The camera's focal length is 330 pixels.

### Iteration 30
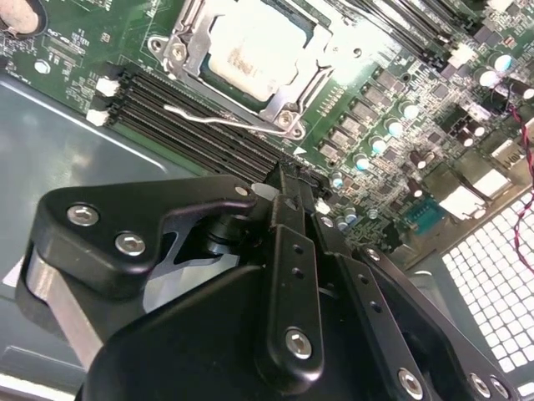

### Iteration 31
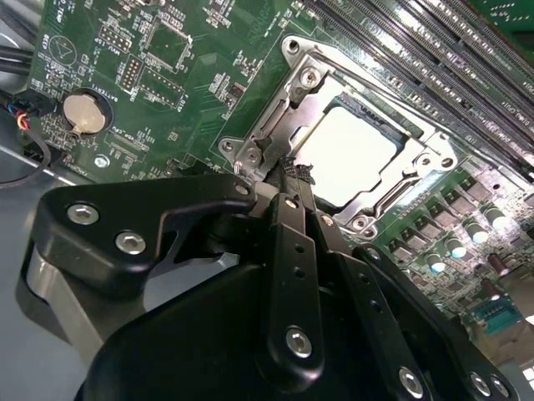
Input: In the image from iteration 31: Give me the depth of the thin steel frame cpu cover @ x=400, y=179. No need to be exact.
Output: 6 inches
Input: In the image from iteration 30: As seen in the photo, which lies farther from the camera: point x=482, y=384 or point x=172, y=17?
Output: point x=172, y=17
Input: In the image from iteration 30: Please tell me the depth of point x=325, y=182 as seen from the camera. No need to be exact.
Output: 9 inches
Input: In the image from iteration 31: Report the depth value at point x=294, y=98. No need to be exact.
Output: 6 inches
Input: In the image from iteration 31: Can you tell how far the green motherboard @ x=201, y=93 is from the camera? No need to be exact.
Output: 6 inches
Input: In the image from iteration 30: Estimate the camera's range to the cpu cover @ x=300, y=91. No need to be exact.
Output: 7 inches
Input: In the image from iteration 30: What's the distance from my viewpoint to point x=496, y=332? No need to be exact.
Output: 6 inches
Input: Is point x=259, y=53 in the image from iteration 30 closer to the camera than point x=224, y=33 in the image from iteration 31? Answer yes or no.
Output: no
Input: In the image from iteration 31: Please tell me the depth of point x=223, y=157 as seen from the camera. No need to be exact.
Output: 7 inches
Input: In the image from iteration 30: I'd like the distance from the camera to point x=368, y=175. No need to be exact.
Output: 9 inches
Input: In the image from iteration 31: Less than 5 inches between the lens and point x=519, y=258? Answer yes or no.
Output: no
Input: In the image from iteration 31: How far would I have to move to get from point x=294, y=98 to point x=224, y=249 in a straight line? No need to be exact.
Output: 3 inches
